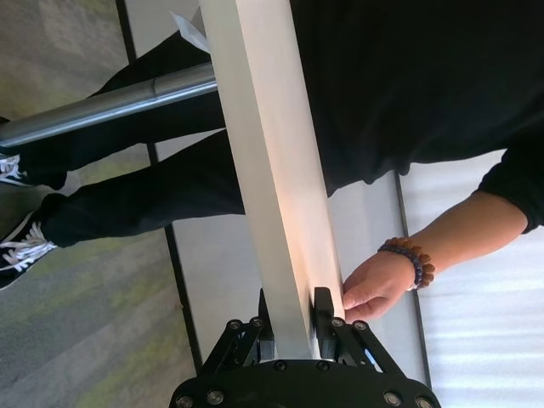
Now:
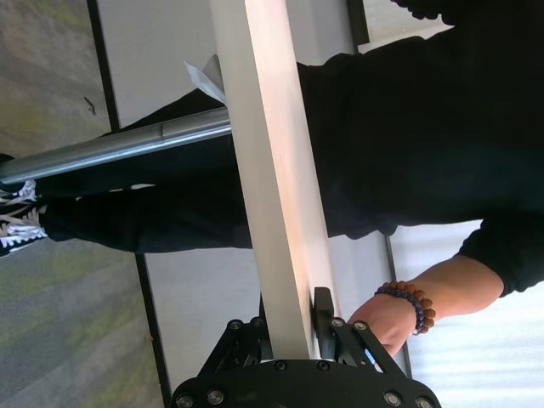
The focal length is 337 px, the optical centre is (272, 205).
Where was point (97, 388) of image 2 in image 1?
[137, 347]
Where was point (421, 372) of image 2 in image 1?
[433, 337]
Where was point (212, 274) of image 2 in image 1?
[236, 247]
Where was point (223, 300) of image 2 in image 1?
[247, 271]
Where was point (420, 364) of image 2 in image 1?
[432, 330]
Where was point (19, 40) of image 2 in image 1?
[58, 31]
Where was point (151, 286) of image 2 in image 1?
[180, 258]
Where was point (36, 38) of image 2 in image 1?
[71, 28]
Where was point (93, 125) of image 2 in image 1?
hidden
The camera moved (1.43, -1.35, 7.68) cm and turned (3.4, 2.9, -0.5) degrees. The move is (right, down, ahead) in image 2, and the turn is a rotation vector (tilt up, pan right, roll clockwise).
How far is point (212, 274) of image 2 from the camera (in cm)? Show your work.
Same point in image 1: (236, 247)
Lens distortion: small
With the camera's turn undone = (236, 247) rotated by (-3.4, -2.9, 0.5) degrees = (218, 267)
Shift in y = 267 - 274 = -7 px, too small to triangulate
Depth by eye ≈ 134.2 cm
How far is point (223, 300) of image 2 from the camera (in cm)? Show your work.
Same point in image 1: (247, 271)
Lens distortion: small
With the camera's turn undone = (247, 271) rotated by (-3.4, -2.9, 0.5) degrees = (229, 292)
Shift in y = 292 - 300 = -8 px, too small to triangulate
Depth by eye ≈ 134.1 cm
